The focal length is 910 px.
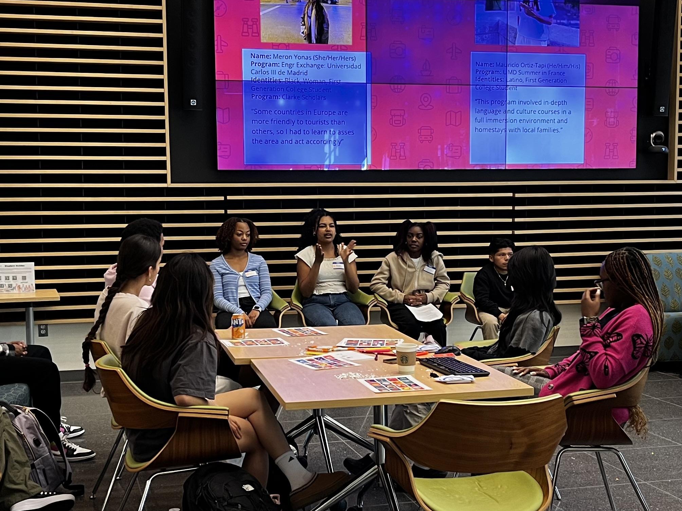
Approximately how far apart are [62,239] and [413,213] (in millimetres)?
3113

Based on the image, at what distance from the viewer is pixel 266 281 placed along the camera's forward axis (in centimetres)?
740

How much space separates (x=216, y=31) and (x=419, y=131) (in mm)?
2016

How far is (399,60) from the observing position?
8.31 meters

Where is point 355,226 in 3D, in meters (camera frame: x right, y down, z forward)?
(0.13, -0.26, 8.25)

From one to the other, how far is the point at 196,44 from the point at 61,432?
11.6ft

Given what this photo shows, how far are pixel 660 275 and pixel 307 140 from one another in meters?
3.37

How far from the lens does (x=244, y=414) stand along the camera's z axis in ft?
13.4

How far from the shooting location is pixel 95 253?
25.3ft

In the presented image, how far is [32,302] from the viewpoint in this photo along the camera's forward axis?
6.96 metres

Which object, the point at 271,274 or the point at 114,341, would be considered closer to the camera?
the point at 114,341

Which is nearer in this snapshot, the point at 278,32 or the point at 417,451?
the point at 417,451

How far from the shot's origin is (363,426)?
20.2 ft

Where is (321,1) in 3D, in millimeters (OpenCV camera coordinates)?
(-170, -2228, 8097)

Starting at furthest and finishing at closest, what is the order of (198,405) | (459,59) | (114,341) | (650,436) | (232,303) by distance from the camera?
1. (459,59)
2. (232,303)
3. (650,436)
4. (114,341)
5. (198,405)

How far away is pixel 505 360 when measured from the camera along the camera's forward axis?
15.5 ft

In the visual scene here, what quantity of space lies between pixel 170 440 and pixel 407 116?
530 centimetres

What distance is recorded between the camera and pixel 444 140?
27.7 feet

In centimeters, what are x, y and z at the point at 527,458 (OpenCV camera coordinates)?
(63, 69, 306)

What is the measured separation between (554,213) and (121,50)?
4229 mm

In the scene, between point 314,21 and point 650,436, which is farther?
point 314,21

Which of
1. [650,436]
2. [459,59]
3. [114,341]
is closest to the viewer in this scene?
[114,341]

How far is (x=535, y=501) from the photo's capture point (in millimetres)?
3115
